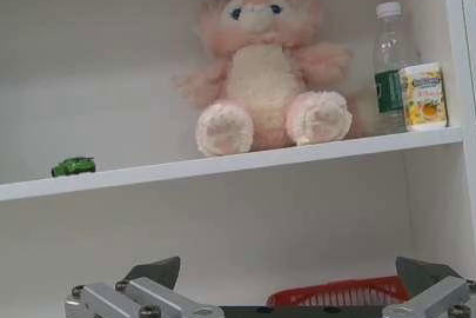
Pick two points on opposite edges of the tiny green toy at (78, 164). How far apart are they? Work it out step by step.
Real size ≈ 6.0 cm
Opposite edges: (52, 168), (94, 163)
Size in pixels = √((94 − 52)² + (168 − 163)²) = 42 px
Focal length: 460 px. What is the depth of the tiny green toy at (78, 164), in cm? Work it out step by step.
Depth = focal length × real size / size in pixels = 460 × 6.0 / 42 = 65.7 cm
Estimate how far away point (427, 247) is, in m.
0.71
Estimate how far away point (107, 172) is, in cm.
52.6
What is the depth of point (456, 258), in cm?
59.5
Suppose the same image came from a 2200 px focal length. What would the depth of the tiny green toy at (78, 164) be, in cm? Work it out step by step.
Depth = focal length × real size / size in pixels = 2200 × 6.0 / 42 = 314.3 cm
